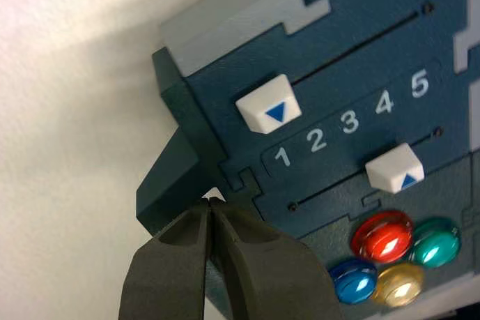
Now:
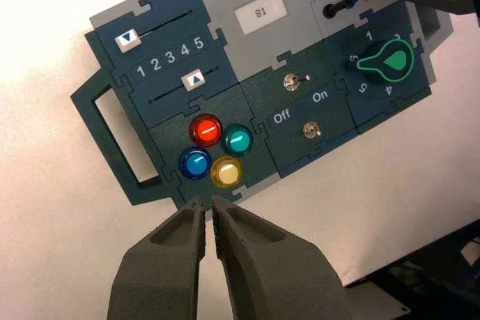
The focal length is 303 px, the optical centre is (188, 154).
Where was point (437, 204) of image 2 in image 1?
out of view
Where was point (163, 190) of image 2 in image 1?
hidden
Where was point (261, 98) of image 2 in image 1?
out of view
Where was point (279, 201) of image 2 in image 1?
hidden
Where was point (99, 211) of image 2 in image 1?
hidden
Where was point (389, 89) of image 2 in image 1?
out of view
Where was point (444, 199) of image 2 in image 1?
out of view
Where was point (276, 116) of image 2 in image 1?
out of view
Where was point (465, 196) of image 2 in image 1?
out of view
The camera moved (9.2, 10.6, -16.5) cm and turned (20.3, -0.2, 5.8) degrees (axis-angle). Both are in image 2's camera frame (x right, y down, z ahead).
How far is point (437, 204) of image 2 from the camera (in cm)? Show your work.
Same point in image 1: out of view, so can't triangulate
Depth: about 45.9 cm
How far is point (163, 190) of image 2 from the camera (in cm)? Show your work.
Same point in image 1: hidden, so can't triangulate
Depth: about 30.5 cm
